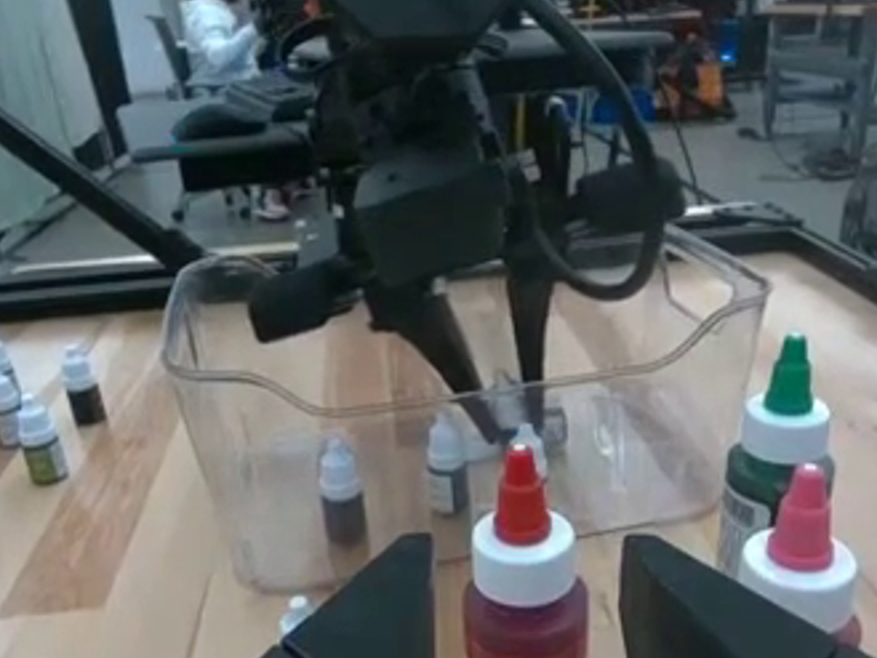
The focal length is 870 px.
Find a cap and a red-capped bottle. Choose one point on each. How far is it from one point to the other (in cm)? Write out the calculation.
Cap: at (801, 542), depth ~ 21.6 cm
Red-capped bottle: at (529, 603), depth ~ 22.1 cm
Gap in the image plane ~ 7.0 cm
Depth gap = 22.1 - 21.6 = 0.5 cm
Distance = sqrt(gap in the image plane**2 + depth gap**2) = sqrt(7.0**2 + 0.5**2) = 7.0 cm
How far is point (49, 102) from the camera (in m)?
4.160
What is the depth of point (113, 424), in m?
0.524
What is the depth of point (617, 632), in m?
0.336
